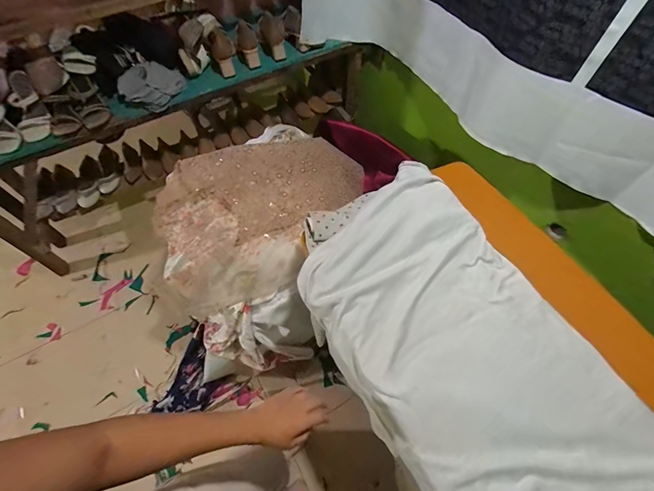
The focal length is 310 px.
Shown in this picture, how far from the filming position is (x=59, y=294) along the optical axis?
1.425 m

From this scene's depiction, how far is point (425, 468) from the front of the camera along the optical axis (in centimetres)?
47.8

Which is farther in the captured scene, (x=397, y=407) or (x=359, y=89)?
(x=359, y=89)

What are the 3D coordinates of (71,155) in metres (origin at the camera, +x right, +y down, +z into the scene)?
(-1.021, -0.360, 1.255)

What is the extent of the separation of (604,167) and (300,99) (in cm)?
134.7

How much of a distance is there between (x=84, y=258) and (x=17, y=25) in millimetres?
970

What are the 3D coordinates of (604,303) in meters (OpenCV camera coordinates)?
(0.578, 0.121, 0.653)

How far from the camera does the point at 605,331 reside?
64.8 centimetres

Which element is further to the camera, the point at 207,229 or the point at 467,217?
the point at 207,229

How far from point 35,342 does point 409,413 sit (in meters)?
1.628

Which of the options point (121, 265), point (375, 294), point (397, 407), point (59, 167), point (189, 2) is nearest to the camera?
point (397, 407)

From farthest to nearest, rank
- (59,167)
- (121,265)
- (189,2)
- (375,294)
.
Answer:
1. (121,265)
2. (59,167)
3. (189,2)
4. (375,294)

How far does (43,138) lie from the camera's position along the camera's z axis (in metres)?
1.033

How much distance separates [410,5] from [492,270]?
1018mm

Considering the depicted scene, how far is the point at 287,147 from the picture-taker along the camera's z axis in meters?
0.955

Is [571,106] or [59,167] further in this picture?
[59,167]

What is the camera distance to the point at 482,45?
3.084 feet

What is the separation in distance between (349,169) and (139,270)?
3.552 feet

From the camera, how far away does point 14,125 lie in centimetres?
100.2

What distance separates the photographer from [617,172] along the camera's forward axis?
31.07 inches

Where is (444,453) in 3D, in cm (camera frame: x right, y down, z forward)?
(17.9, 31.7, 47.8)

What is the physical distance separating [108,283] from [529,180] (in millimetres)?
1785

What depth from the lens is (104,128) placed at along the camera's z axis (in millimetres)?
1052
